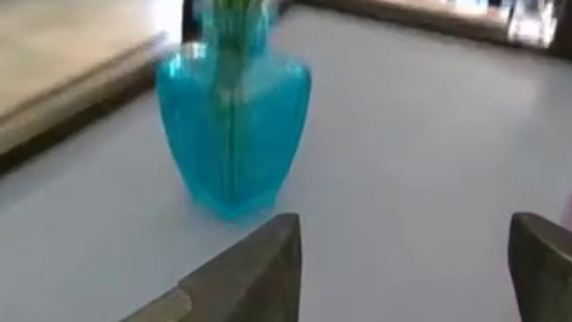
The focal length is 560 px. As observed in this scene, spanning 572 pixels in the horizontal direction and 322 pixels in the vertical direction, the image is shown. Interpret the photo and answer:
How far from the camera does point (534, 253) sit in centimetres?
8.9

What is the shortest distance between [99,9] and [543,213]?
10.412ft

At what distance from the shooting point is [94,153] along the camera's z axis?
0.420 meters

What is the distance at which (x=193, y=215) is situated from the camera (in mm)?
365

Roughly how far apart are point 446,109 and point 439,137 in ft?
0.187

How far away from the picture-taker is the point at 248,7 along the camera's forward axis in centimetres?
29.9

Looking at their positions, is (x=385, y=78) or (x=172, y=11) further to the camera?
(x=172, y=11)

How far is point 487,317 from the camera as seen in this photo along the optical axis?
0.987 feet

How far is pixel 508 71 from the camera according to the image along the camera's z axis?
2.028ft

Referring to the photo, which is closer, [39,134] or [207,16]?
[207,16]

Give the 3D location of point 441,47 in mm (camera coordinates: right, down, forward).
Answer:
(192, -140, 672)

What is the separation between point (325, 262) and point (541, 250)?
0.255m

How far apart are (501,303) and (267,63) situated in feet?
0.631

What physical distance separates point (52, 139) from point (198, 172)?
144 mm

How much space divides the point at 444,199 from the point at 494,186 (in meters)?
0.050

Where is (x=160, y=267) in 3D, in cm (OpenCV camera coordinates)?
(-6.9, 5.9, 32.5)

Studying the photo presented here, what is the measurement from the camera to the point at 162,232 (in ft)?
1.146

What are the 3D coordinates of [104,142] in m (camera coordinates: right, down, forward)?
(-0.132, -0.014, 0.433)

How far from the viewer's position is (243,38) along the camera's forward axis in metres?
0.306

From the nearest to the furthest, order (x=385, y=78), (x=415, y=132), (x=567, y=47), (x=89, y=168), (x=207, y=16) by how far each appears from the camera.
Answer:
(x=207, y=16) < (x=89, y=168) < (x=415, y=132) < (x=385, y=78) < (x=567, y=47)

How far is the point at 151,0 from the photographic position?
11.100 feet

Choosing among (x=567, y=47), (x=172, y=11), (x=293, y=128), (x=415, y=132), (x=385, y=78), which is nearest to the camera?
(x=293, y=128)

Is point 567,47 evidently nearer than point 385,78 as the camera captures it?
No
